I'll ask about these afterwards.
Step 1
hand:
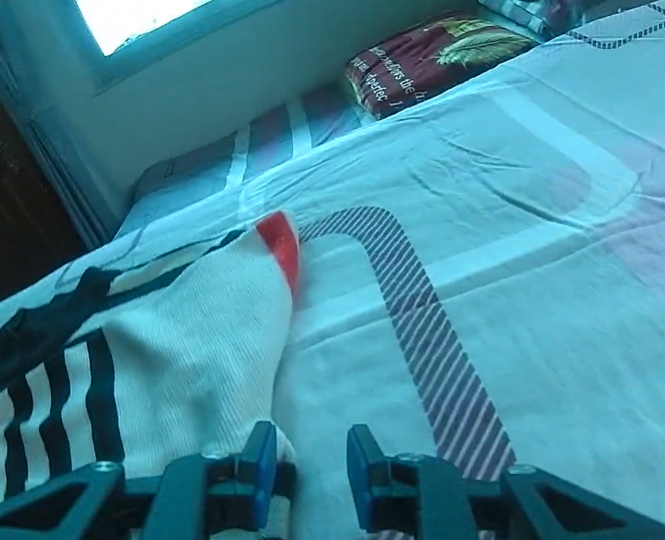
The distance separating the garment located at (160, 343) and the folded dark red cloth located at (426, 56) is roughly 1.17 m.
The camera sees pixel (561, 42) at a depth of 0.43 m.
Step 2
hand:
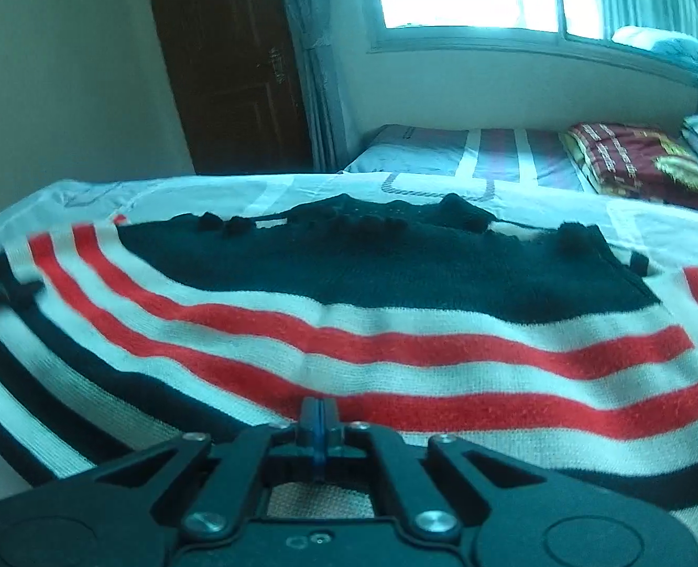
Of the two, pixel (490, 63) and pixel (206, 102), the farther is pixel (206, 102).
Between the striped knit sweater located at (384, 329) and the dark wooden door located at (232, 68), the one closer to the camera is the striped knit sweater.
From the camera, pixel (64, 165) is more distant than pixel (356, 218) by 1.12 m.
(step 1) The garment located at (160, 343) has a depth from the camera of 0.27 m.
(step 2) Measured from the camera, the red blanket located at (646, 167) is 0.85 m away.
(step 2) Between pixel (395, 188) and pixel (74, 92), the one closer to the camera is pixel (395, 188).
